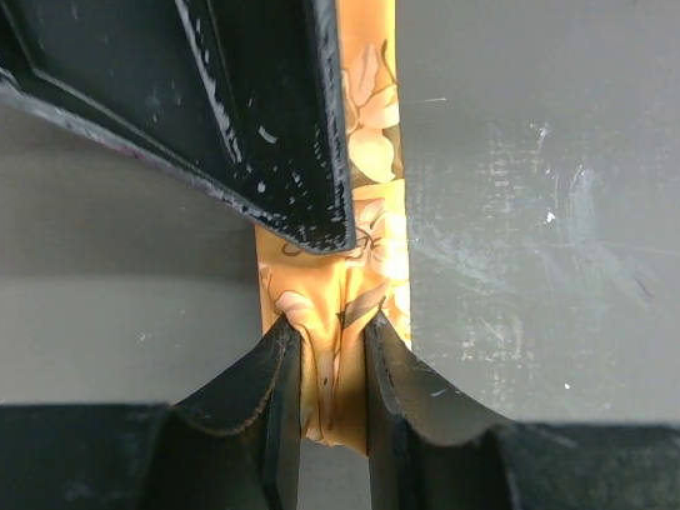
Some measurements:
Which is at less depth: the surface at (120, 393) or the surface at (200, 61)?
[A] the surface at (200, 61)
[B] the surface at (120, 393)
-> [A]
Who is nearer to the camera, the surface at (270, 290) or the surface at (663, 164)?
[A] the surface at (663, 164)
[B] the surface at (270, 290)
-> [B]
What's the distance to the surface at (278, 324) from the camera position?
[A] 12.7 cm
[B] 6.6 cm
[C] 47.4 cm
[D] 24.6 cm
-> [A]
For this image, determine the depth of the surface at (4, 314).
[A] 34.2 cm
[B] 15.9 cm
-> [B]
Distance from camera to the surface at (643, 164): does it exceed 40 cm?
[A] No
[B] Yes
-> [A]
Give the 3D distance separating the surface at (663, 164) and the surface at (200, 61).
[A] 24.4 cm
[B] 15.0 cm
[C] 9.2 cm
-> [B]
